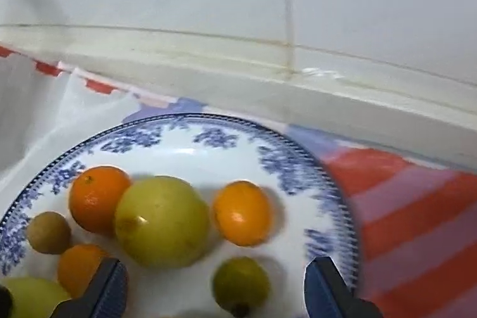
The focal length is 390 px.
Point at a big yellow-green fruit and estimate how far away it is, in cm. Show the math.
Position in the image: (163, 220)
Endpoints: (114, 222), (209, 222)
Span in the image = 209 − 114 = 95 px
Actual span ≈ 4.7 cm
Distance from the camera = focal length × actual span ÷ span in the image = 390 × 4.7 ÷ 95 = 19.3 cm
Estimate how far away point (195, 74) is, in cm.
26.9
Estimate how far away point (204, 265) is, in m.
0.20
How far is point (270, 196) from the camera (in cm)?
22.5
